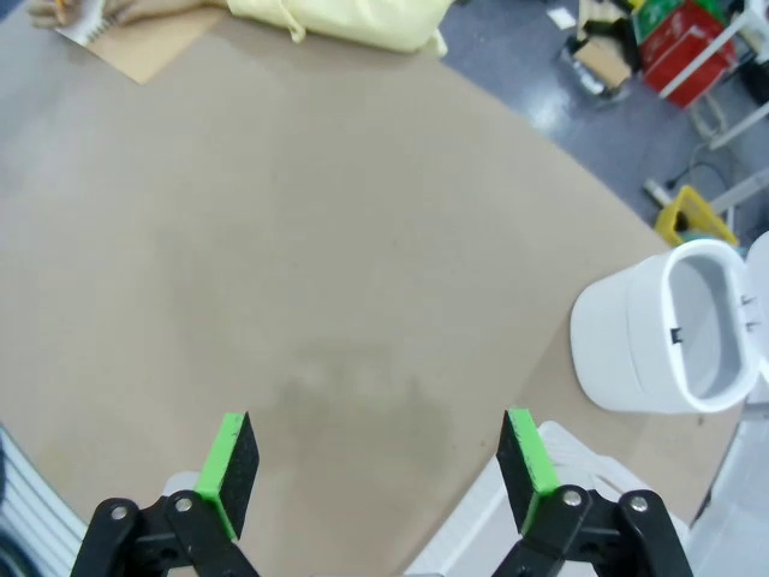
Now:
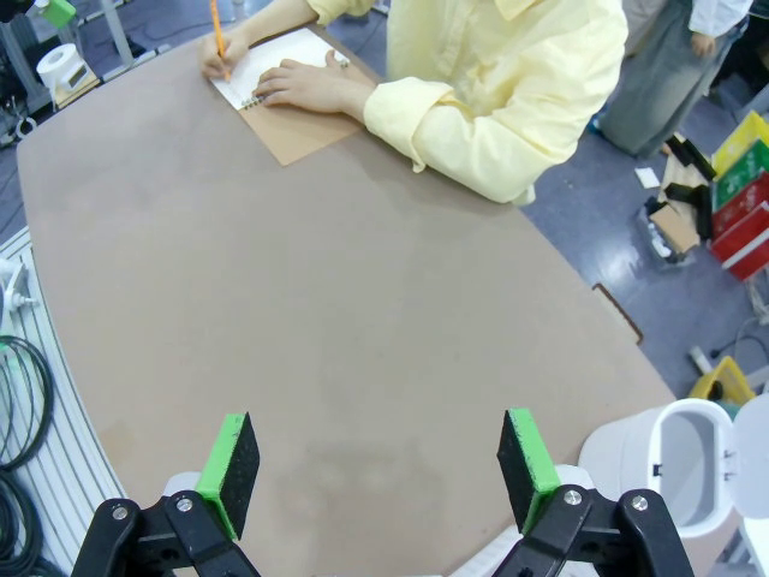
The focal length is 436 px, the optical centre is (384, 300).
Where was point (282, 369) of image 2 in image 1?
[196, 318]
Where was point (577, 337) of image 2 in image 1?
[535, 188]
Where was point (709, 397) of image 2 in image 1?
[677, 229]
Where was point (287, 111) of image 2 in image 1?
[142, 23]
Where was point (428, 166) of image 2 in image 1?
[309, 30]
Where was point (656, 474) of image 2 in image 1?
[675, 341]
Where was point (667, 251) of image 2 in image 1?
[599, 88]
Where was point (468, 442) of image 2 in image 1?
[437, 343]
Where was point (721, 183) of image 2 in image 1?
[641, 14]
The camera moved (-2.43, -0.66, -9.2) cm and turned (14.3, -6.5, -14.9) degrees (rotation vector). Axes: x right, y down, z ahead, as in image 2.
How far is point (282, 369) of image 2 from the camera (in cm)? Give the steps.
In image 1: (196, 318)
Lens distortion: too large to triangulate
Depth ≈ 45.2 cm
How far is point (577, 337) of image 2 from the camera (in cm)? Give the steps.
In image 1: (535, 188)
Lens distortion: too large to triangulate
Depth ≈ 50.2 cm
